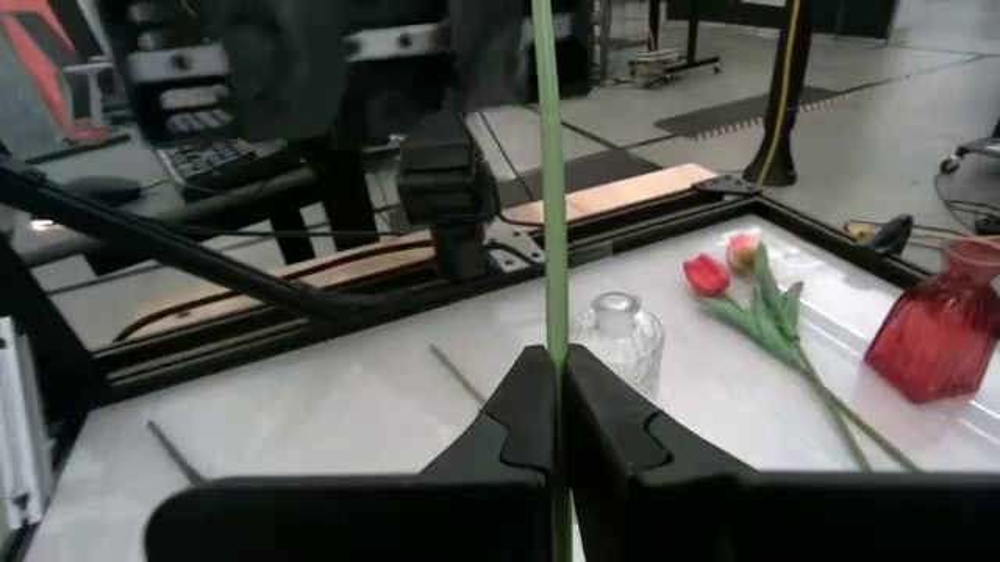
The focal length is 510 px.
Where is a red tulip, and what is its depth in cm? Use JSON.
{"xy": [707, 273], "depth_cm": 48.3}
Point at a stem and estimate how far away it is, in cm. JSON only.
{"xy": [821, 389], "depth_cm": 37.5}
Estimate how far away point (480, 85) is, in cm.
19.3
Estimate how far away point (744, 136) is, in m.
3.142
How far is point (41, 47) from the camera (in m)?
3.169
